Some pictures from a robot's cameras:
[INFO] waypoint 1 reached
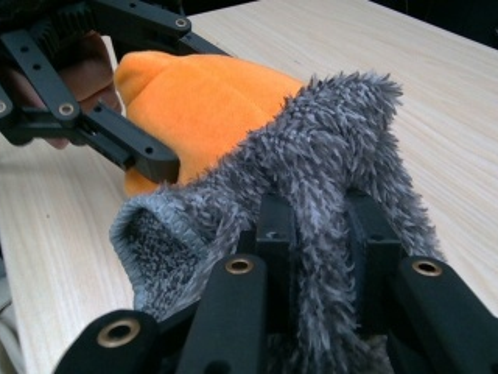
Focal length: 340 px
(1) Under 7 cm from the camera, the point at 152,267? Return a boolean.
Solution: false
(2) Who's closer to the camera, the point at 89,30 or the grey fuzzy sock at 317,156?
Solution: grey fuzzy sock at 317,156
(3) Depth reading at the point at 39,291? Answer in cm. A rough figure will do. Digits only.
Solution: 23
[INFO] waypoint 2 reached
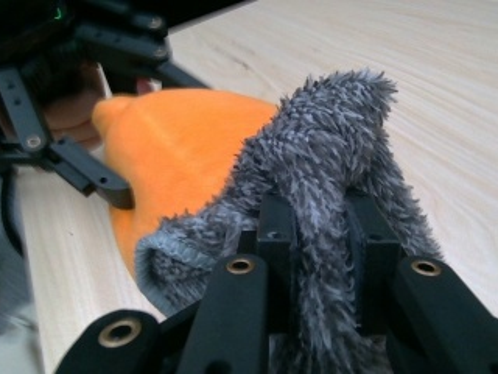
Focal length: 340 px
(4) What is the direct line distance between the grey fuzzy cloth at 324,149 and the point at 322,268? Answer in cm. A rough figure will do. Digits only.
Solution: 3
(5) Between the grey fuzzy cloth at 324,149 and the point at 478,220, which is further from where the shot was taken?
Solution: point at 478,220
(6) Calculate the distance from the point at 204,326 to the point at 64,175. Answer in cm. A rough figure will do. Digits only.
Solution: 13
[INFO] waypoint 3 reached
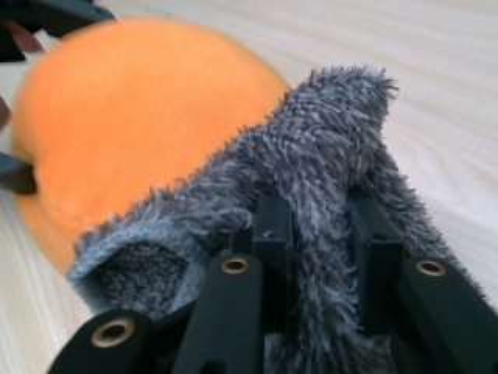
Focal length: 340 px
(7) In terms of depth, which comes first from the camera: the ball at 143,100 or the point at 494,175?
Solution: ball at 143,100
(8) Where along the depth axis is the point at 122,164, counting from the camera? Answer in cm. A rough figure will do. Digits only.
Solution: 13
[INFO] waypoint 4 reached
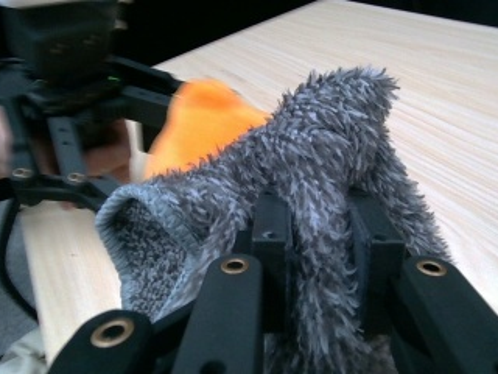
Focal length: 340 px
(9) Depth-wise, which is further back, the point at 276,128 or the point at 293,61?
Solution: point at 293,61
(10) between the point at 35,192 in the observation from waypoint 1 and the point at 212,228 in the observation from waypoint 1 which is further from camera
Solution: point at 35,192 in the observation from waypoint 1
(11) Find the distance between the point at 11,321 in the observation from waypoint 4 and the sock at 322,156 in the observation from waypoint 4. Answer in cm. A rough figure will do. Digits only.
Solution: 132
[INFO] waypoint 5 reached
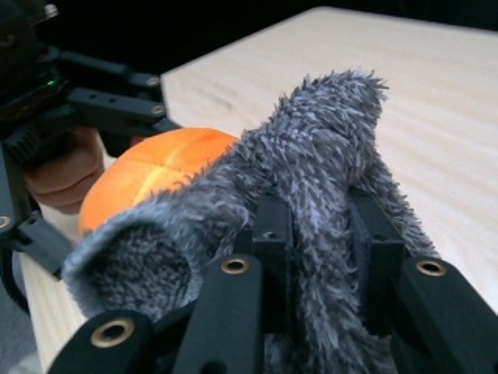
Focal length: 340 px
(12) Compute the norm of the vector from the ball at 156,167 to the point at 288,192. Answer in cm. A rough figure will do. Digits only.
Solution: 5
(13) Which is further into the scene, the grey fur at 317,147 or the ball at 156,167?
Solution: ball
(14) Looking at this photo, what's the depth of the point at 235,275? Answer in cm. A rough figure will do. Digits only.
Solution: 7
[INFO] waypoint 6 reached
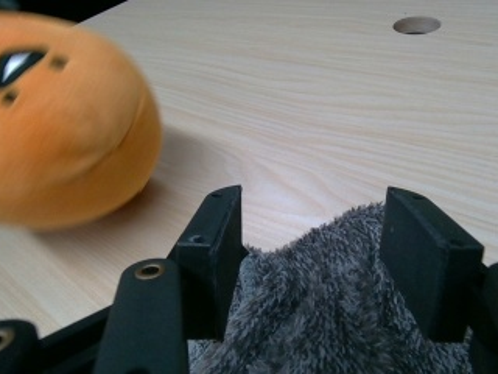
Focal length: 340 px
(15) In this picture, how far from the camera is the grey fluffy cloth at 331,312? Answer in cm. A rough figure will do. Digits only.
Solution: 12
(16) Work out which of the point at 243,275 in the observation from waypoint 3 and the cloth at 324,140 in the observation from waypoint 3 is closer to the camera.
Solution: point at 243,275 in the observation from waypoint 3
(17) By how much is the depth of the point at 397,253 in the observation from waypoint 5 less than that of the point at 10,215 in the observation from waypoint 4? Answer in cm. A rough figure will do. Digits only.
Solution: 27
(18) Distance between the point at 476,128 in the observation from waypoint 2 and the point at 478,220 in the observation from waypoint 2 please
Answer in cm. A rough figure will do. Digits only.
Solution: 10
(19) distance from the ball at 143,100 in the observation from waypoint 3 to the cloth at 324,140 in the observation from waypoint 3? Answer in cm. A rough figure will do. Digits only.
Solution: 8
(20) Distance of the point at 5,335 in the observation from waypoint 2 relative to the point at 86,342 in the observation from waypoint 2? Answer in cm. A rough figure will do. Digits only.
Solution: 35
